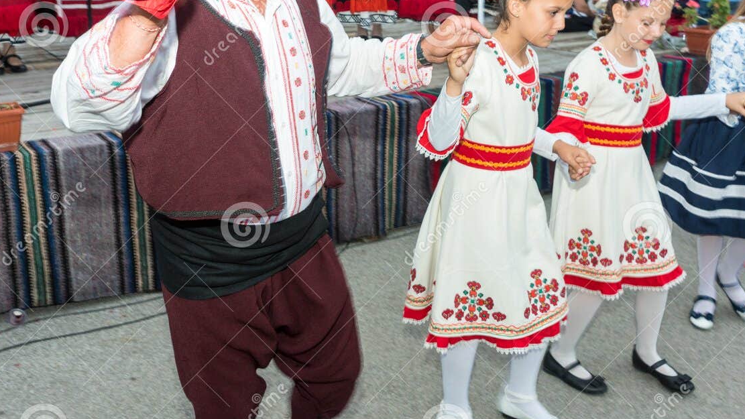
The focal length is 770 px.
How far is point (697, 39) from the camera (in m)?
5.57
